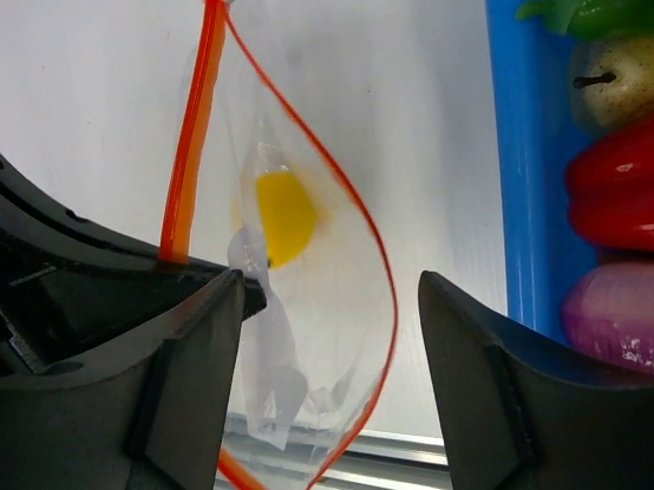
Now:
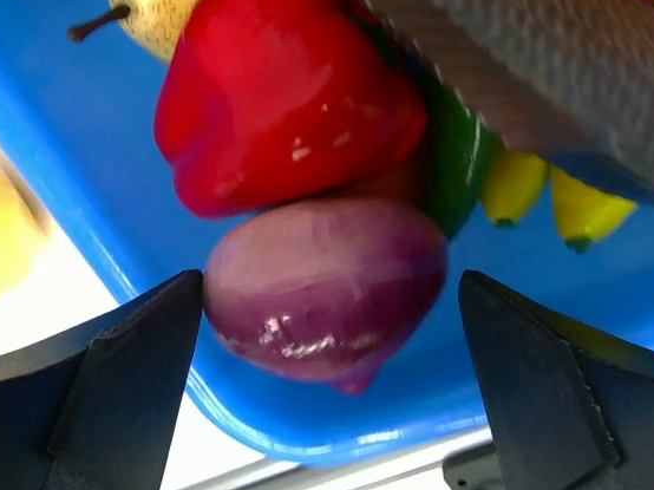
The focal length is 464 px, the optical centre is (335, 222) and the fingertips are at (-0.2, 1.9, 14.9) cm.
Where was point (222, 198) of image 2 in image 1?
[644, 235]
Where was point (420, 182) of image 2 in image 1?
out of view
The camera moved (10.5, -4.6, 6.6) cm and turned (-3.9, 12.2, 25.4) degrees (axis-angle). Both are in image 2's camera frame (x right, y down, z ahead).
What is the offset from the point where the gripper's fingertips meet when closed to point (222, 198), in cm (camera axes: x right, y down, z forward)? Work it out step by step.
In image 1: (644, 235)
Lens distortion: small
Without the rotation = (644, 235) rotated by (3.9, -12.2, -25.4) degrees = (494, 104)
Disparity in x = 494 - 222 = 272 px
Pixels from centre = 494 - 335 = 159 px
Depth = (focal length * move right - pixels from centre * move ahead) / disparity = (464 * 10.5 - 159 * 6.6) / 272 = (4872 - 1049.4) / 272 = 3822.6 / 272 = 14.1 cm
Right of the camera = (x - centre x) * depth / focal length = (222 - 335) * 14.1 / 464 = -3.4 cm
Down from the camera = (y - centre y) * depth / focal length = (198 - 222) * 14.1 / 464 = -0.7 cm
From the fingertips = (right, down, depth) - fingertips = (-3.4, -0.7, 14.1) - (-0.2, 1.9, 14.9) = (-3.2, -2.6, -0.8) cm
Between the fingers? no
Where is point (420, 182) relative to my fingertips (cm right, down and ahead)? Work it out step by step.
In image 1: out of view, so can't triangulate
Estimated depth ~ 16.6 cm
Right of the camera = (x - centre x) * depth / focal length = (420 - 335) * 16.6 / 464 = 3.0 cm
Down from the camera = (y - centre y) * depth / focal length = (182 - 222) * 16.6 / 464 = -1.4 cm
From the fingertips = (right, down, depth) - fingertips = (3.0, -1.4, 16.6) - (-0.2, 1.9, 14.9) = (3.2, -3.3, 1.7) cm
Between the fingers? no
